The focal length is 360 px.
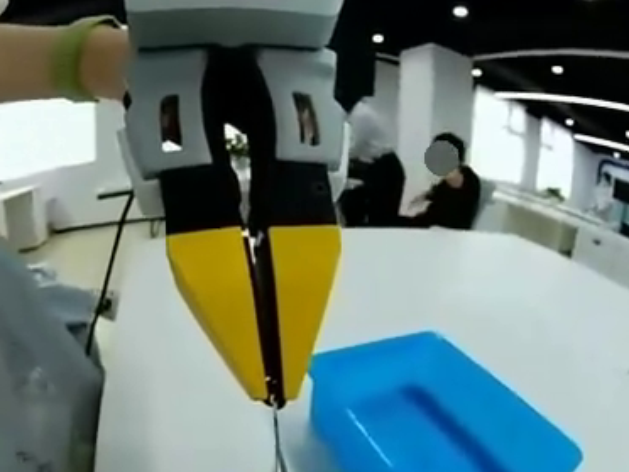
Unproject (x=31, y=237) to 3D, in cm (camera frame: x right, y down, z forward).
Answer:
(-298.3, -15.3, 296.9)

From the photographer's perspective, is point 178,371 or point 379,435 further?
point 178,371

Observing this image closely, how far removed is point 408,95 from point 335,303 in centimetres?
435.8

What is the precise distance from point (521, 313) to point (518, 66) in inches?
191.16

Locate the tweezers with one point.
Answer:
(278,454)

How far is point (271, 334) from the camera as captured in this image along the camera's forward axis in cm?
9.1

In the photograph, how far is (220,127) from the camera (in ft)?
0.39

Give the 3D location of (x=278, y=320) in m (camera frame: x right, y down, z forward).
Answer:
(-0.009, 0.021, 0.089)

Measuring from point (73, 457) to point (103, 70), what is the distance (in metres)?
0.26

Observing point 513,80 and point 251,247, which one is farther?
point 513,80

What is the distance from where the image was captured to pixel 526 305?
1.660 ft

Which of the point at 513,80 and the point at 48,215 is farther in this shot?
the point at 513,80

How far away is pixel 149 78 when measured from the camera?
0.11m

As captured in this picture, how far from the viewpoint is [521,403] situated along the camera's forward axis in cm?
19.2

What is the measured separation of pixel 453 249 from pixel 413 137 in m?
3.72

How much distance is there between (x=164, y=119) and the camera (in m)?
0.11

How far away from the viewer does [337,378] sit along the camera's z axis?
245 mm

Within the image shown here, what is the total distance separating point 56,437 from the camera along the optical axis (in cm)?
17.3
